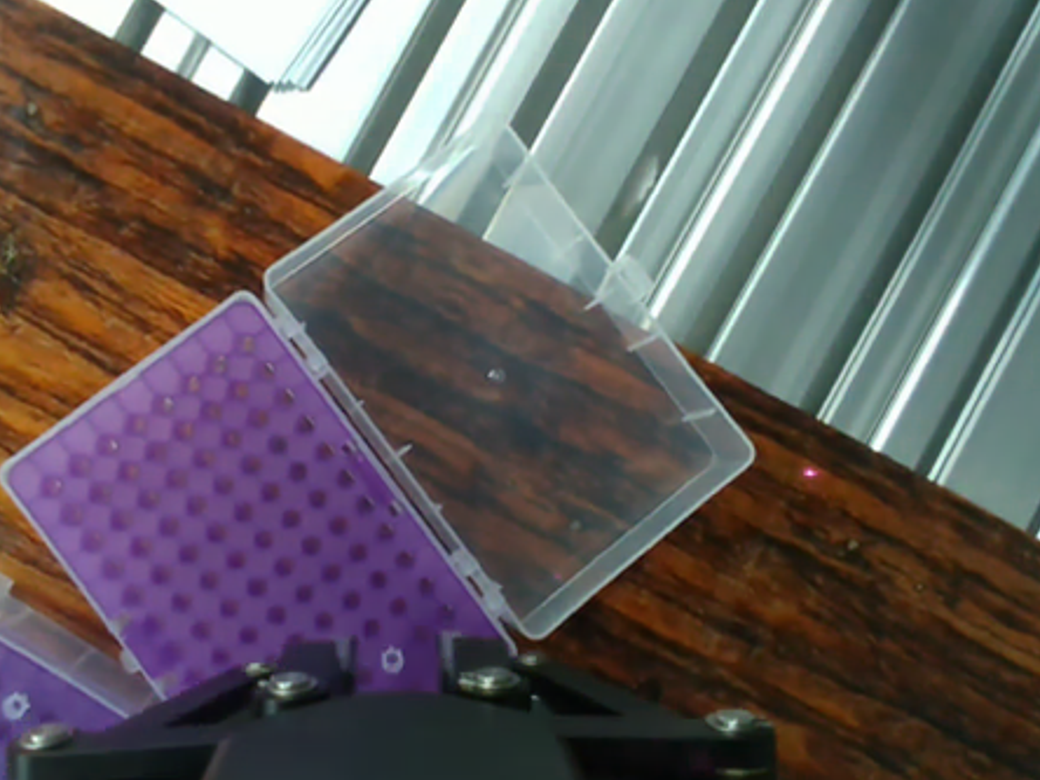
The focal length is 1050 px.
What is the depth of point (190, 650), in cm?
27.7
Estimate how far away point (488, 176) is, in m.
0.324
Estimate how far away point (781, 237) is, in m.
0.329
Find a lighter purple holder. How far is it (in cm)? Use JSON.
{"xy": [209, 500], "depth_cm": 27.8}
